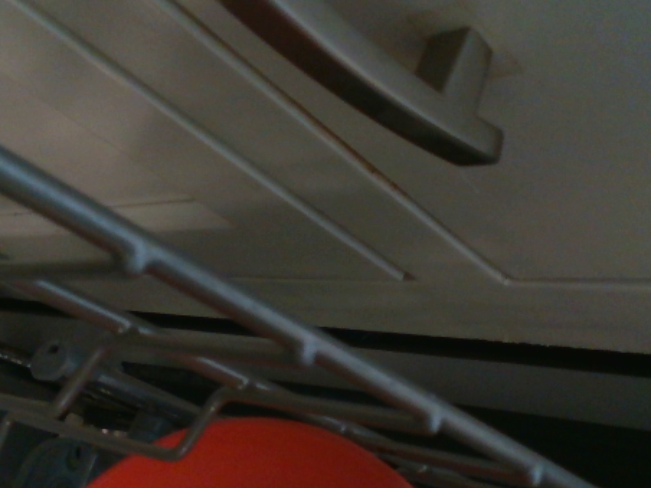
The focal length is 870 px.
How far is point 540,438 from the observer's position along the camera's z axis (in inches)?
15.85

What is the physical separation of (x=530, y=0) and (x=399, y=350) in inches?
10.97

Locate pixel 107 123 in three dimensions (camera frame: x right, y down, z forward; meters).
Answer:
(-0.074, -0.041, 0.297)

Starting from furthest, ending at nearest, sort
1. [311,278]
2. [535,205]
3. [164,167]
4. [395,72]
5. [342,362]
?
1. [311,278]
2. [164,167]
3. [535,205]
4. [395,72]
5. [342,362]

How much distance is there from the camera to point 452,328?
1.299ft

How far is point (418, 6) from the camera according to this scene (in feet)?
0.609

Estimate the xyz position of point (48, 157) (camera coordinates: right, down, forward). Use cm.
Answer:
(-11.2, -3.5, 35.3)

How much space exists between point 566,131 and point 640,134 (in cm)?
1.6

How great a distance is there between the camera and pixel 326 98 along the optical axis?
0.768ft

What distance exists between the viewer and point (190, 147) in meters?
0.292

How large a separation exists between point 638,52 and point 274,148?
0.122 meters

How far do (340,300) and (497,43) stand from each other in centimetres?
23.2

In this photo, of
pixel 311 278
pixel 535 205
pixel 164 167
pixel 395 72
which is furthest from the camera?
pixel 311 278

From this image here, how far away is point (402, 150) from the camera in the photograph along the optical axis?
24.7 centimetres

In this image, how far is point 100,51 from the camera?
249 millimetres

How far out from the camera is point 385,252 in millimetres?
329

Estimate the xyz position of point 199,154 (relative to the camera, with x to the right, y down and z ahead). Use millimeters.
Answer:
(-43, -30, 296)

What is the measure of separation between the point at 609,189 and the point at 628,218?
1.6 centimetres

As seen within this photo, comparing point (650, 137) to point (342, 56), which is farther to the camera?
point (650, 137)

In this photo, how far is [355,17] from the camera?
19.4 cm

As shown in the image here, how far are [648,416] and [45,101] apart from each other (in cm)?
26.5

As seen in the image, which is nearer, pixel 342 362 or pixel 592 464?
pixel 342 362

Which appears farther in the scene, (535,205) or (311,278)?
(311,278)
